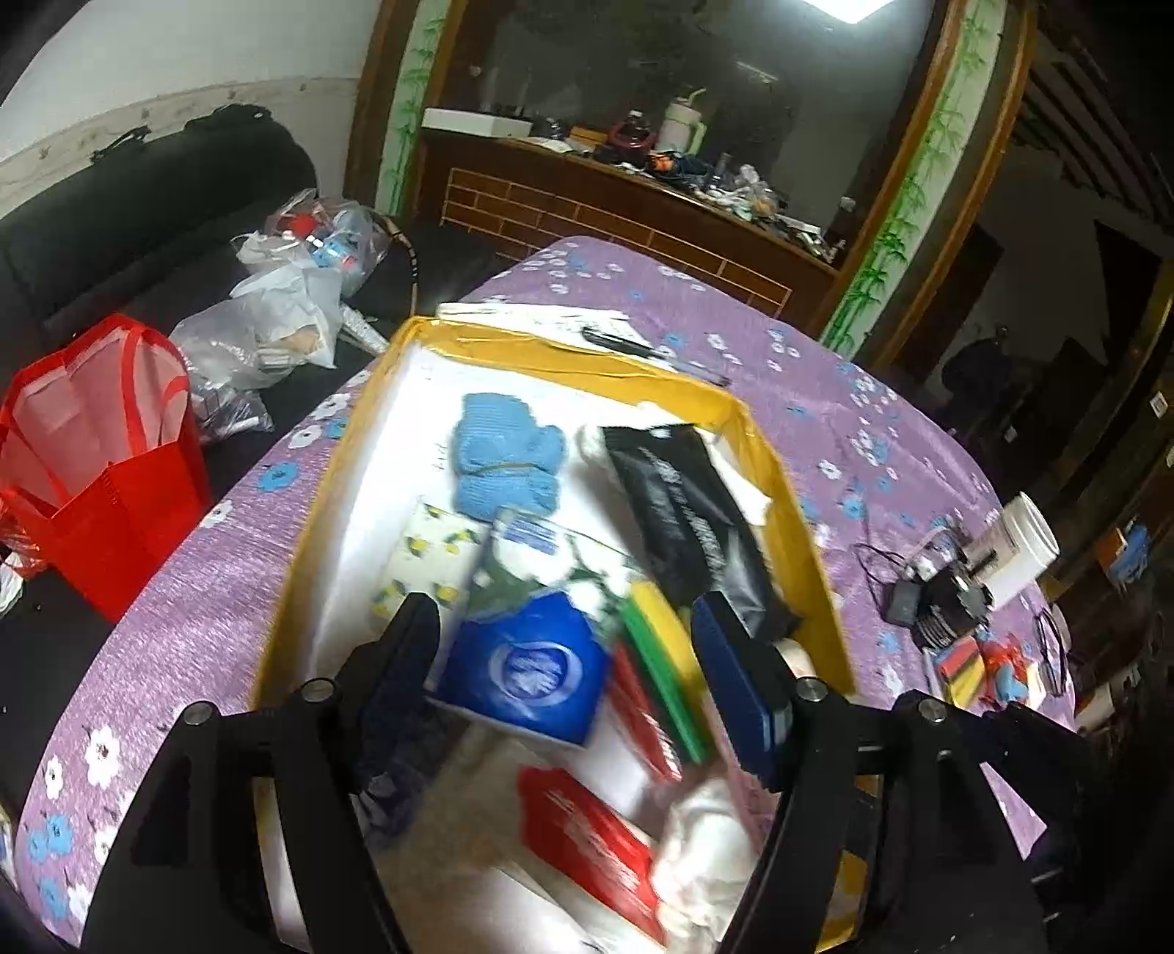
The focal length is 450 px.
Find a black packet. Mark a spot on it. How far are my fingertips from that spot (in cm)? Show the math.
Where the fingertips would meet: at (563, 599), depth ≈ 13.1 cm
Black packet: at (690, 514), depth ≈ 19.6 cm
Forward = object depth - fingertip depth = 19.6 - 13.1 = 6.5 cm
Right of the fingertips ≈ 5.7 cm
Down from the fingertips ≈ -2.0 cm
Straight-line distance = √(forward² + right² + down²) = √(6.5² + 5.7² + (-2.0)²) = 8.9 cm
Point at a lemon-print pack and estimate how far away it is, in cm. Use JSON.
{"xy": [434, 561], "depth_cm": 16.2}
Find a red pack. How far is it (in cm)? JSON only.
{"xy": [588, 837], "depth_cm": 10.2}
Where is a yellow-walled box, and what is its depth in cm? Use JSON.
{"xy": [782, 477], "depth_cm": 24.7}
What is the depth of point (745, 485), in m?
0.257
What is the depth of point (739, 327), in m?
0.526
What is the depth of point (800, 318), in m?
1.089
